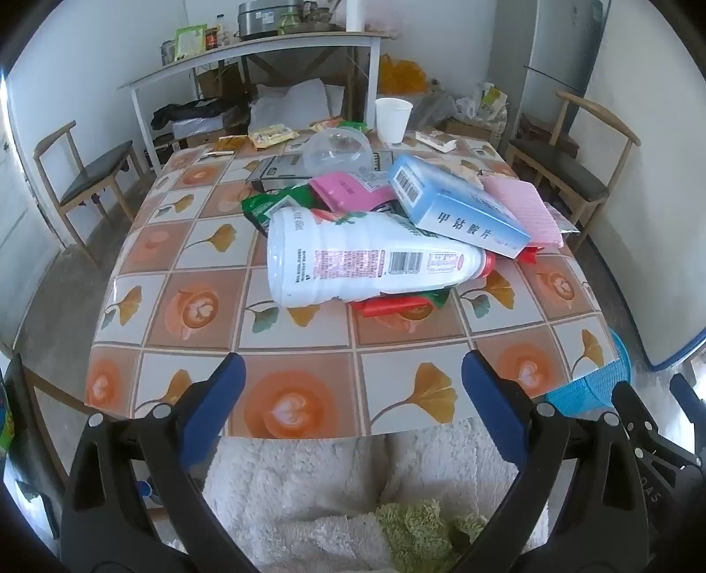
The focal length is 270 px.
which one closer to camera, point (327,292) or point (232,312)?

Point (327,292).

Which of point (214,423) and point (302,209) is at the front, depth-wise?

Point (214,423).

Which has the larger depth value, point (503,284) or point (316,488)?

Point (503,284).

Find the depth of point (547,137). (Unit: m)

Approximately 0.981 m.

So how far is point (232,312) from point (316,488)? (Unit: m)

Approximately 0.169 m.

